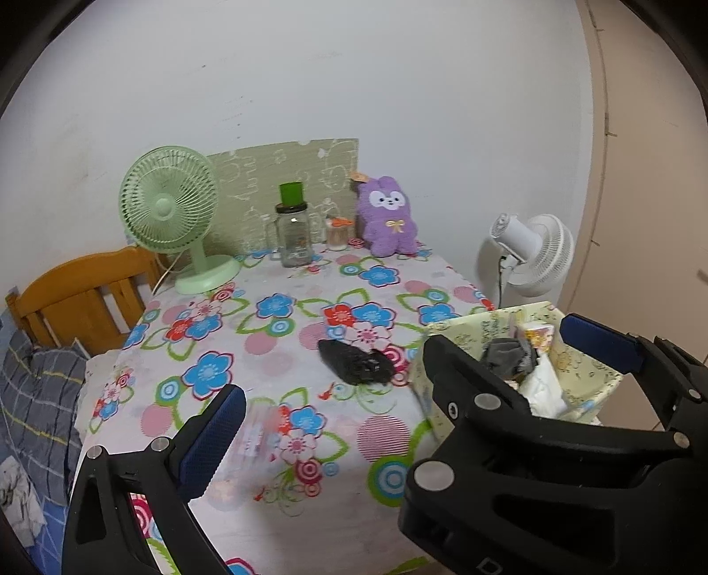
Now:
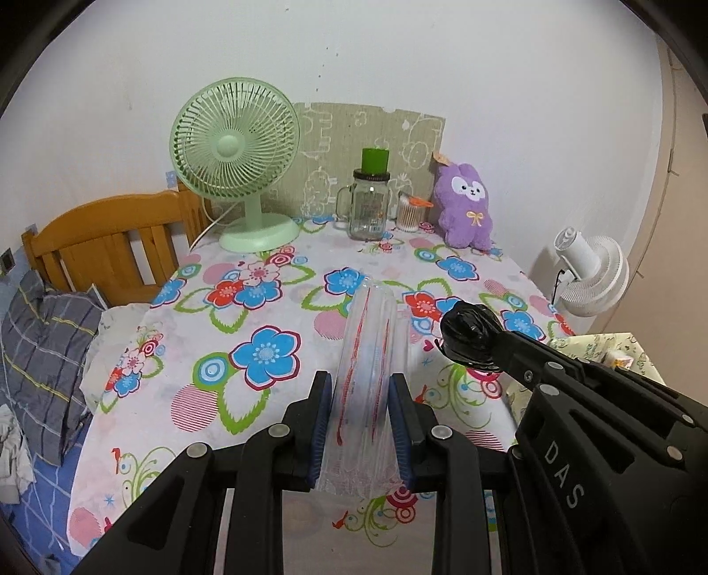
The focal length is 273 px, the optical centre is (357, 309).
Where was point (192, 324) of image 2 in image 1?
[154, 358]
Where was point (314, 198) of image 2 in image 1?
[251, 236]
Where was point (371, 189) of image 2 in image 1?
[292, 220]
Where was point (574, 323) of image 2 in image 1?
hidden
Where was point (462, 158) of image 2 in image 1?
[380, 172]
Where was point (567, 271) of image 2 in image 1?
[508, 256]
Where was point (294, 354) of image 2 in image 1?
[229, 370]
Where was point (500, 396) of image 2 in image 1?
[407, 384]
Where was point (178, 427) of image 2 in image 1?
[145, 435]
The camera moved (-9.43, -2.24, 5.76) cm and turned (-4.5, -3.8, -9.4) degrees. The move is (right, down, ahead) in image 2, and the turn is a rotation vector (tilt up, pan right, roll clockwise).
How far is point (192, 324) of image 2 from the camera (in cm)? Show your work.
Match in image 1: (154, 358)
Lens distortion: too large to triangulate
Depth by eye ≈ 32.3 cm
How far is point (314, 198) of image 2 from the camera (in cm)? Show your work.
Match in image 1: (251, 236)
Lens distortion: too large to triangulate
Depth by eye ≈ 61.5 cm
